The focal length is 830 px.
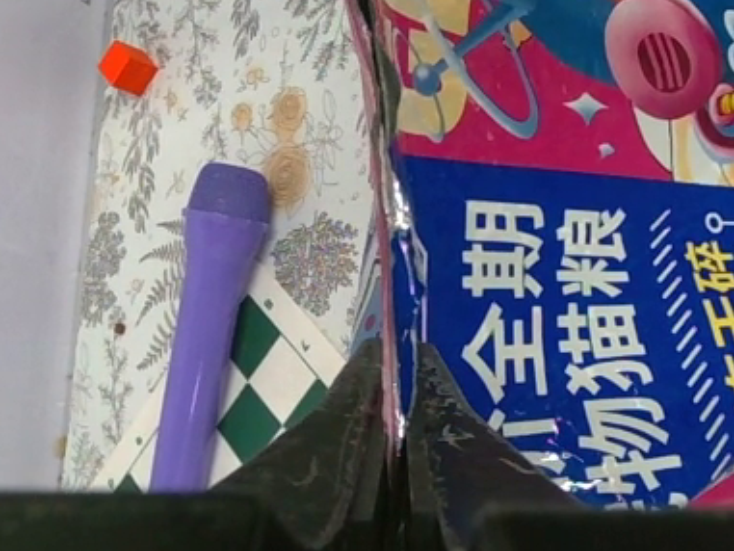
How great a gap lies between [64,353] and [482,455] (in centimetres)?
56.4

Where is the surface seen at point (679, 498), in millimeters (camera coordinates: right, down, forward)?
(63, 45, 165)

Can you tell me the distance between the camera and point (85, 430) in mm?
578

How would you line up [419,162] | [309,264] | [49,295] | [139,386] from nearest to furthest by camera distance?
1. [419,162]
2. [309,264]
3. [139,386]
4. [49,295]

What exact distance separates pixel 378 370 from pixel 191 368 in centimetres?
37.8

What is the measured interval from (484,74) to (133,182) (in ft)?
1.492

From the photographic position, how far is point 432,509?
0.077 meters

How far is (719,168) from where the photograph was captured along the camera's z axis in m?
0.197

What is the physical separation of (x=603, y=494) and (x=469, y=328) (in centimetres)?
4.2

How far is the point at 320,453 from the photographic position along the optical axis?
93 mm

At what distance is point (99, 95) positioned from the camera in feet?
2.042

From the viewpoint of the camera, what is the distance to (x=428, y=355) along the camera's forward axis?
13.4 cm

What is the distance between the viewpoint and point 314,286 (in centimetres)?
48.0

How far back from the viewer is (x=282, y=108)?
20.15 inches

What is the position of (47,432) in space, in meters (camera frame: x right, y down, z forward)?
(-0.226, 0.111, 0.602)

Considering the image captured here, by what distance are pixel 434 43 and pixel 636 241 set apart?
6.5 centimetres

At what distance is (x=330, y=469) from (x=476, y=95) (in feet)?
0.333

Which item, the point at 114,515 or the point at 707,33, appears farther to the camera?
the point at 707,33

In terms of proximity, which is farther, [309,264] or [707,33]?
[309,264]

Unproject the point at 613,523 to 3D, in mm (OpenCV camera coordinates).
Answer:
(10, 10, 33)

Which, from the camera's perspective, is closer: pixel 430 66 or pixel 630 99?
pixel 430 66

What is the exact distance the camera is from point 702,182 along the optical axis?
0.195 m

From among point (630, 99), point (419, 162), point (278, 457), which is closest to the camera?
point (278, 457)
